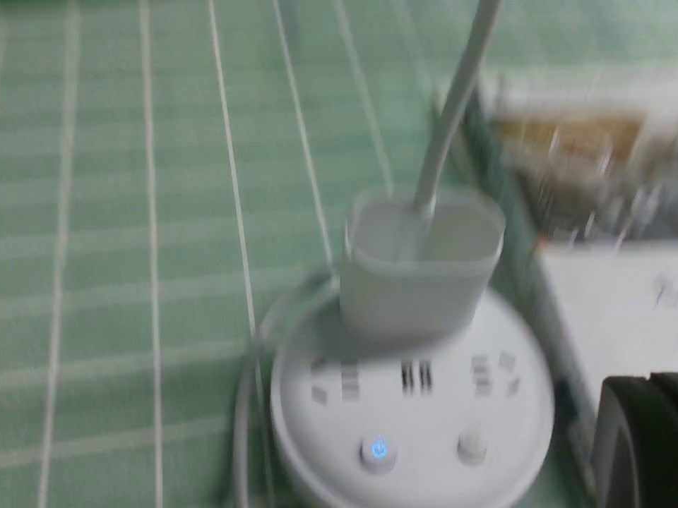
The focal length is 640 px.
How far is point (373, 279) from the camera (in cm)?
28.2
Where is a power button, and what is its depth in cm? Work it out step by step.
Pixel: (378, 449)
Opposite edges: (378, 435), (378, 473)
Size in pixels = 473 - 435 = 38 px
Physical size: about 1.7 cm
Distance from the camera = focal length * physical size / size in pixels = 640 * 1.7 / 38 = 28.6 cm
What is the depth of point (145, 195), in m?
0.414
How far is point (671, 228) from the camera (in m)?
0.405
